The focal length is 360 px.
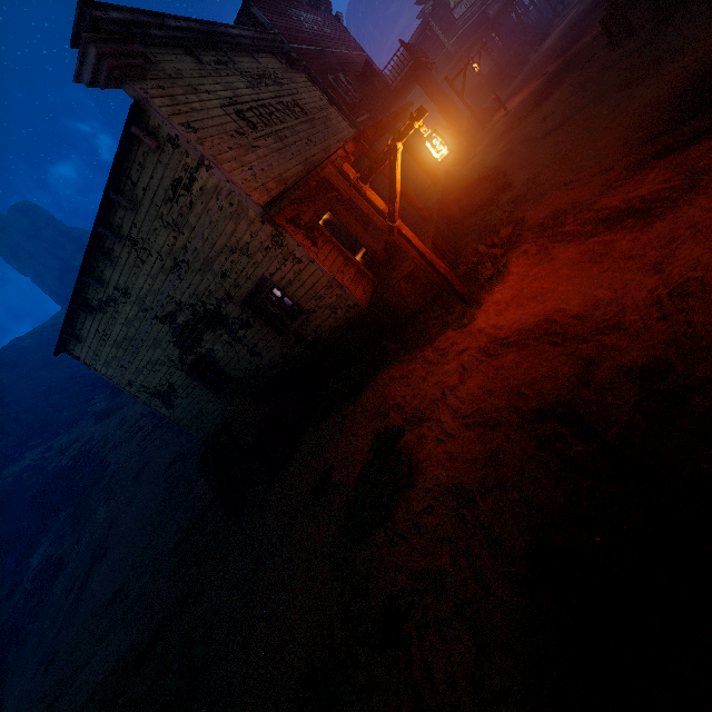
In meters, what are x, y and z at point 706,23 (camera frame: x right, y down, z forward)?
(7.07, -6.69, 7.17)

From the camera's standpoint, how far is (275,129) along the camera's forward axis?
10234 mm

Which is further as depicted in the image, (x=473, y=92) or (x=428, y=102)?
(x=428, y=102)

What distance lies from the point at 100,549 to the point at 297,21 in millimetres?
28443

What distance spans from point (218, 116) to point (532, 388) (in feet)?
30.4

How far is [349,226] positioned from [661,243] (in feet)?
25.4

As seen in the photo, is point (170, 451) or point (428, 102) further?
point (428, 102)

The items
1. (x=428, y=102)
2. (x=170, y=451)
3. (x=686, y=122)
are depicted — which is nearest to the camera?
(x=686, y=122)

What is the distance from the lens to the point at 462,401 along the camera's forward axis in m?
5.06

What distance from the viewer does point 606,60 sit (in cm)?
1073

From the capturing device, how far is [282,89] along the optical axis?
39.4ft

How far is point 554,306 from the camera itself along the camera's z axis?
492 cm

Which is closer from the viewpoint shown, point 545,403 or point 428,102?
point 545,403

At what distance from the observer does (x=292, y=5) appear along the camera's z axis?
19.1 meters

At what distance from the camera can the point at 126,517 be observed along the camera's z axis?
58.4 ft

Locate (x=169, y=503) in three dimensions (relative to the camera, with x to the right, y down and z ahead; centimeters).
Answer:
(-847, 670, 1619)

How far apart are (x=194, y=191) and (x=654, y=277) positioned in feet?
27.8

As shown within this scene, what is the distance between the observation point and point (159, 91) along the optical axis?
24.5 ft

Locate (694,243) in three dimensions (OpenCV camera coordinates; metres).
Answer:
(3.64, -1.21, 3.82)

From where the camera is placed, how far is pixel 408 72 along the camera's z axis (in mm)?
17125

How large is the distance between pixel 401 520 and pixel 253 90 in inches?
478

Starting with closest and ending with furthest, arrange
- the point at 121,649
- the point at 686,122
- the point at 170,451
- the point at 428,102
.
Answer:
the point at 686,122 → the point at 121,649 → the point at 170,451 → the point at 428,102

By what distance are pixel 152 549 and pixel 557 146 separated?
18.5m
